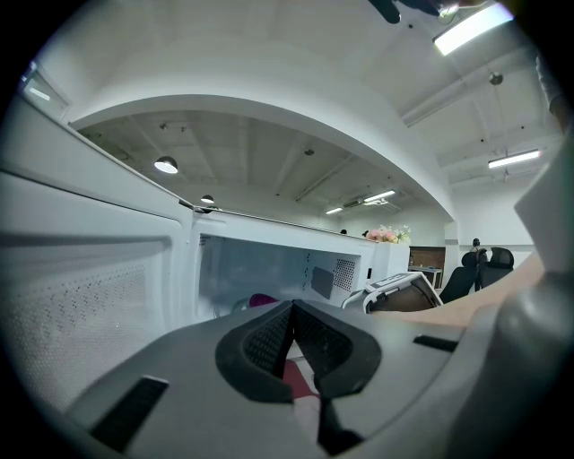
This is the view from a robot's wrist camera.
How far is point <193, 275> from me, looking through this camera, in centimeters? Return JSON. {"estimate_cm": 15.1}
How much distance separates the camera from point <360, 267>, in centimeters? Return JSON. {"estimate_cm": 24.4}
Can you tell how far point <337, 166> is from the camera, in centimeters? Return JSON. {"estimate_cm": 310.0}
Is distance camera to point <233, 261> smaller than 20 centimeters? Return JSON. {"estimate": false}
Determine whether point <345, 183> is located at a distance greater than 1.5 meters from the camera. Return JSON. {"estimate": true}
